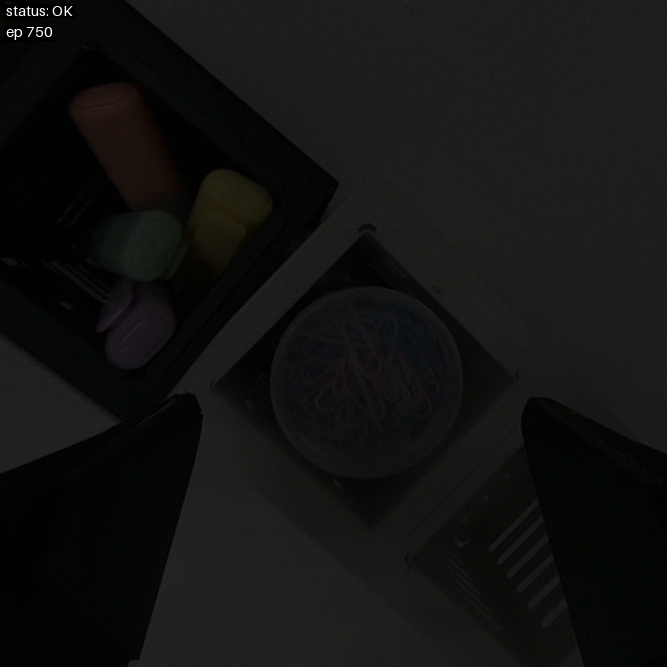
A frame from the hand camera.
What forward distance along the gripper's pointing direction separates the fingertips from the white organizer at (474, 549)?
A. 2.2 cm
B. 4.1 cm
A

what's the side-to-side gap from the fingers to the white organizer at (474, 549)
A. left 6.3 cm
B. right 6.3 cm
B

